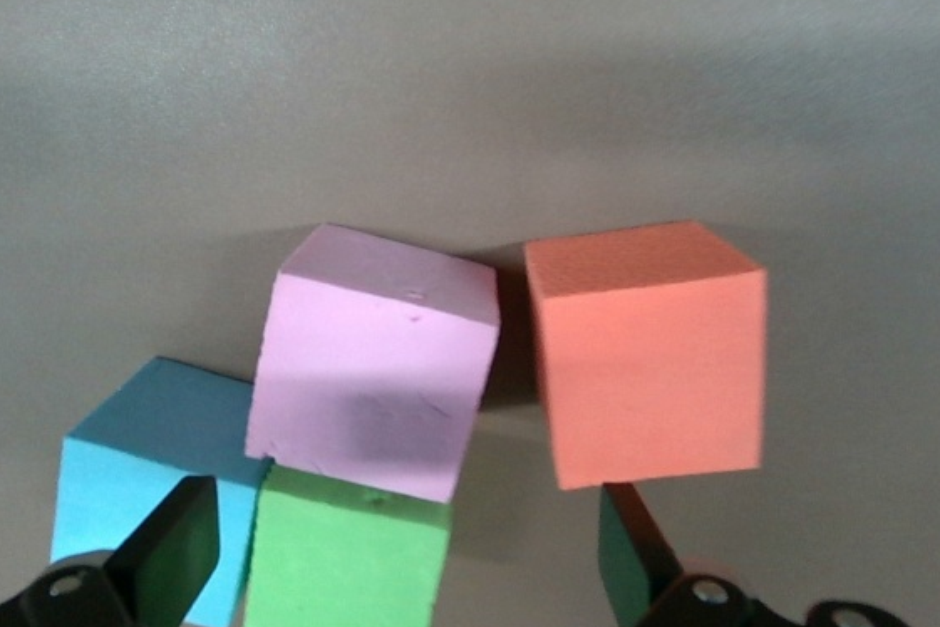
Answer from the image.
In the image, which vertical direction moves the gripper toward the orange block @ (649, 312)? up
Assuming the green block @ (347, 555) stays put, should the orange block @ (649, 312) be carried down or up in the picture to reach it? down
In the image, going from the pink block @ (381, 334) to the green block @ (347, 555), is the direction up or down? down
